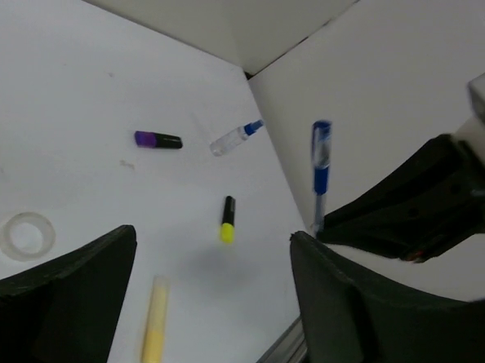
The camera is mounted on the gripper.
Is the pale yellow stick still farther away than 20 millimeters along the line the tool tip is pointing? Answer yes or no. yes
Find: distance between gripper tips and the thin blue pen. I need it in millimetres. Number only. 94
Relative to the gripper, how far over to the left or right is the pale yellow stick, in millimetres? 85 left
